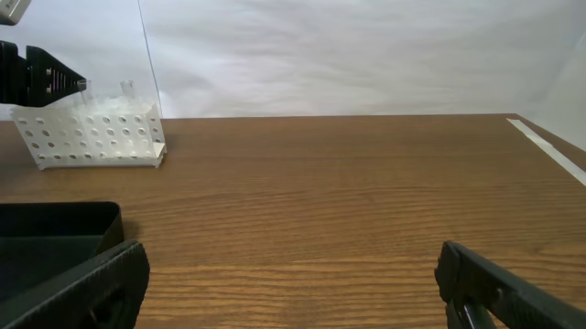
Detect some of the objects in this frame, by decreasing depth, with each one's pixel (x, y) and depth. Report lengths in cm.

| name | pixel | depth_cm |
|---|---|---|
| white test tube rack | [124, 131] | 43.3 |
| black plastic bin | [39, 242] | 32.6 |

